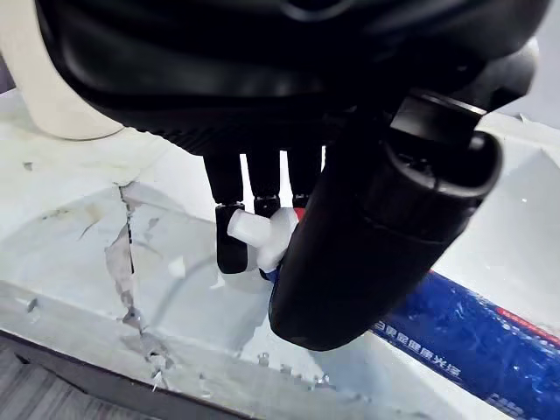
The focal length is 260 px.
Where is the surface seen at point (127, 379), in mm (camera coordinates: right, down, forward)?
(-110, 105, 176)

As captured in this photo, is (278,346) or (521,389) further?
(278,346)

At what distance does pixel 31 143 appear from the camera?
0.768 ft

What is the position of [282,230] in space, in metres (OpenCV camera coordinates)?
(-0.004, 0.004, 0.105)

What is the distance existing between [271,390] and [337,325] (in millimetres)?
101

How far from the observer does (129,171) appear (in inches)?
8.97

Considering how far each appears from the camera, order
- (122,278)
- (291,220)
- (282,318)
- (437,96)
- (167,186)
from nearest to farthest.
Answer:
1. (437,96)
2. (282,318)
3. (291,220)
4. (122,278)
5. (167,186)

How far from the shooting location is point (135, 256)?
0.566 ft

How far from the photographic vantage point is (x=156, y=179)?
0.226 m

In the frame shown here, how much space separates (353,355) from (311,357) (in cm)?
2.4

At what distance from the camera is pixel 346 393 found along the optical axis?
143mm

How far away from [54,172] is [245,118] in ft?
0.775

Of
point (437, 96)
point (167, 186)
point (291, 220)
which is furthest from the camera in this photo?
point (167, 186)

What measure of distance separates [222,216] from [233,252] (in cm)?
1.9

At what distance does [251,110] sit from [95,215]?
18.6 centimetres

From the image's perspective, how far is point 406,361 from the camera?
14.6 centimetres

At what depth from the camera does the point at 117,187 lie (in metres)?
0.214

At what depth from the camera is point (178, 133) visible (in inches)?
3.16

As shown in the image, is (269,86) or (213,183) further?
(213,183)

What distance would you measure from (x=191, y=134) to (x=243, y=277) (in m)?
0.108

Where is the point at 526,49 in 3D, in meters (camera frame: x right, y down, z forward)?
(0.044, -0.033, 0.049)

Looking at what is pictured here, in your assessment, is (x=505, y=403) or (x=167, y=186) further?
(x=167, y=186)

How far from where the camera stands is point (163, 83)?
0.060 metres
